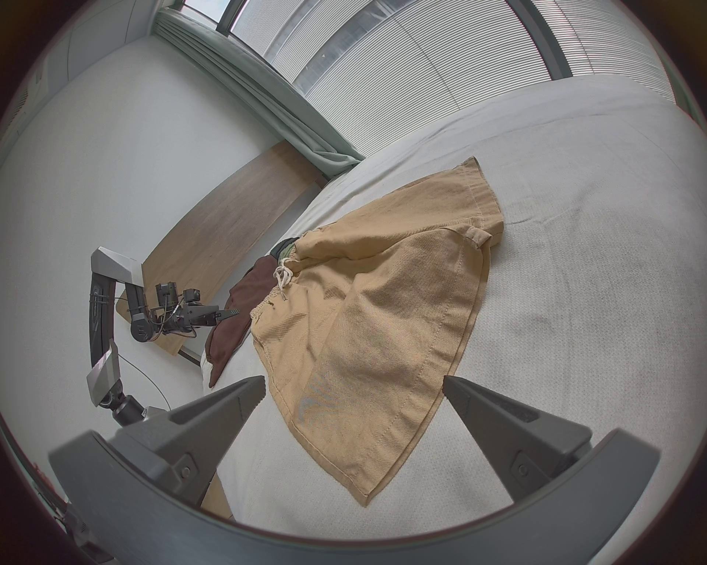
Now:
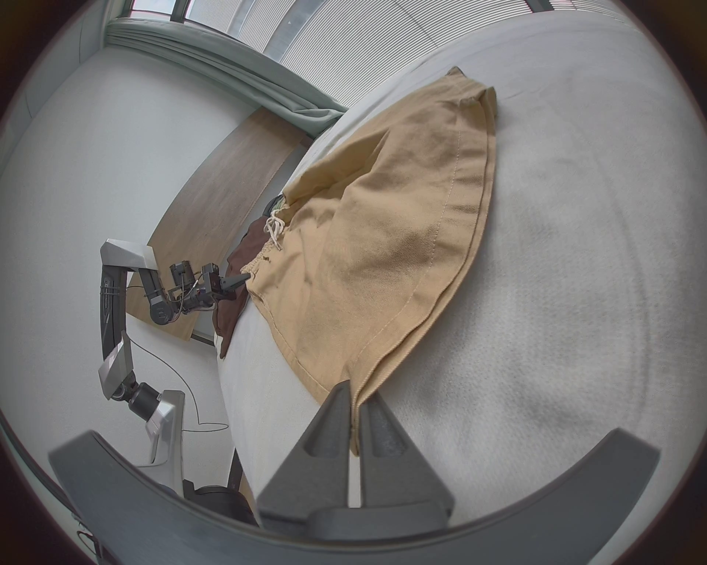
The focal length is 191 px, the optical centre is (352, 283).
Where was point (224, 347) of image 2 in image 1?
[214, 377]
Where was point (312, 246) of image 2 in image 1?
[316, 319]
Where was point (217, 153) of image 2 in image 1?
[235, 178]
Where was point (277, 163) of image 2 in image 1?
[291, 198]
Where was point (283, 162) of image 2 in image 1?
[296, 198]
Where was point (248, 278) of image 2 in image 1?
[252, 319]
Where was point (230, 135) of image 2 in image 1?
[251, 162]
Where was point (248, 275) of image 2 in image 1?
[252, 316]
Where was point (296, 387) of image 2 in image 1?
[294, 446]
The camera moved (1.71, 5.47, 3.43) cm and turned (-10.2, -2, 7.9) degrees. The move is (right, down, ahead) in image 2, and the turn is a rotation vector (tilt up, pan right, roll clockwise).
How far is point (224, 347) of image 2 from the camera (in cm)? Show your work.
Match in image 1: (214, 377)
Lens distortion: too large to triangulate
Depth ≈ 44.6 cm
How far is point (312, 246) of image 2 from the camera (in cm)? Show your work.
Match in image 1: (316, 319)
Lens distortion: small
Without the rotation = (316, 319) rotated by (10.2, 2, -7.9) degrees = (326, 289)
Parallax in y = 289 - 246 = 43 px
Pixels from centre = 289 - 283 = 6 px
Depth = (focal length * move down - pixels from centre * move ahead) / parallax = (191 * 5.47 - 6 * 3.43) / 43 = (1044.77 - 20.58) / 43 = 1024.19 / 43 = 23.8 cm
